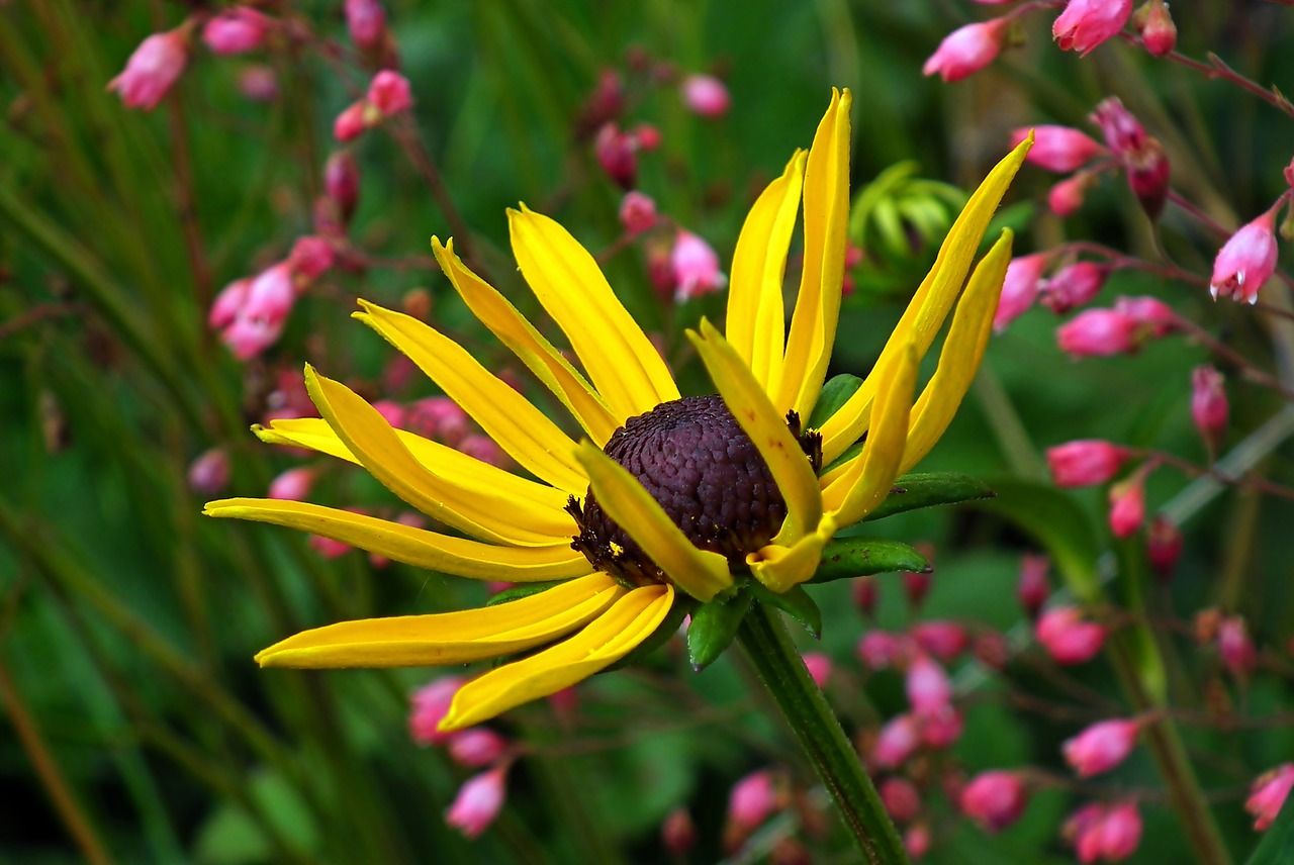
Q: What is the Euclidean distance between the flower disc florets @ (686, 486) and the green sepal @ (865, 559)? No need to be exact.
A: 1 inch
Q: how far away is the flower disc florets @ (686, 486) from the camera in this shot
[A] 7 inches
[B] 3 inches
[C] 2 inches
A: [A]
Q: Tell me the distance from the camera to the pink flower @ (1246, 260).
[A] 12 inches
[B] 4 inches
[C] 20 inches
[D] 7 inches
A: [D]
Q: Tell me the distance from the camera to the yellow petal @ (409, 542).
[A] 11 inches
[B] 3 inches
[C] 2 inches
[D] 6 inches
A: [D]
Q: The spot at pixel (926, 199) vs the green sepal @ (865, 559): is the first one farther from the camera?
[A] No
[B] Yes
A: [B]
